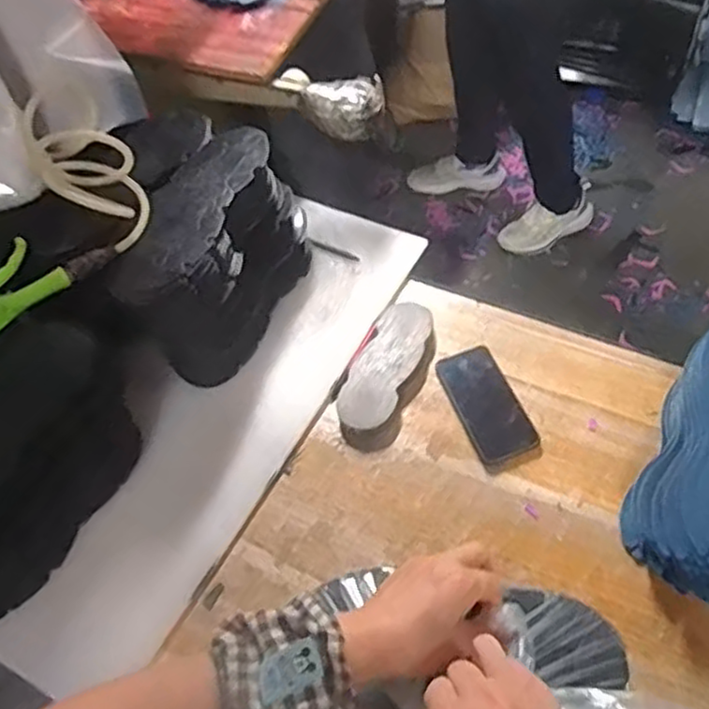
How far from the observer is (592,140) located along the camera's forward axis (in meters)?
2.22

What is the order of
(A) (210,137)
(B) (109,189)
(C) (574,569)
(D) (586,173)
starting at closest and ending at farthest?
(C) (574,569) < (B) (109,189) < (A) (210,137) < (D) (586,173)

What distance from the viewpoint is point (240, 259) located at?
0.85 m

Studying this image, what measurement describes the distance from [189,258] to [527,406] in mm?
443

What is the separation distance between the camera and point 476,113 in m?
2.07

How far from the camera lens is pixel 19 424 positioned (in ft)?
2.40

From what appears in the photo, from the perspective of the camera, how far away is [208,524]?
825mm

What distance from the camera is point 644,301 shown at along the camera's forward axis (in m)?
1.82

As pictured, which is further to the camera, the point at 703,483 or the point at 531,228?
the point at 531,228

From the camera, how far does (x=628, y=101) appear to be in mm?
2181

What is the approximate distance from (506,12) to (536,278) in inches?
29.96

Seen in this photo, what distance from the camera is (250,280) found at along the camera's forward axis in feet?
2.86

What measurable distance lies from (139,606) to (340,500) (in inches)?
9.29

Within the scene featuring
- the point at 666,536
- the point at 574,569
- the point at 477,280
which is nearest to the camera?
the point at 666,536

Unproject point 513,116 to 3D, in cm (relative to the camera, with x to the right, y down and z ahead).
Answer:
(48.8, -73.2, 205.4)

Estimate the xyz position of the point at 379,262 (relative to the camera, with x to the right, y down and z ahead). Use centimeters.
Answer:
(3.9, -13.7, 102.9)

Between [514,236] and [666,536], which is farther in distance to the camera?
[514,236]

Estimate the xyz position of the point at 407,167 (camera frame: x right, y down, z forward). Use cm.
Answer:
(17.5, -60.8, 221.6)

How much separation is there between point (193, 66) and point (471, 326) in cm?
54.4

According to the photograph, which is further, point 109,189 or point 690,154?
point 690,154

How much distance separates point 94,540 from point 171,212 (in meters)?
0.38

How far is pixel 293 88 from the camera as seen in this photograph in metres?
1.00

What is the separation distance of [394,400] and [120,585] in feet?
1.19
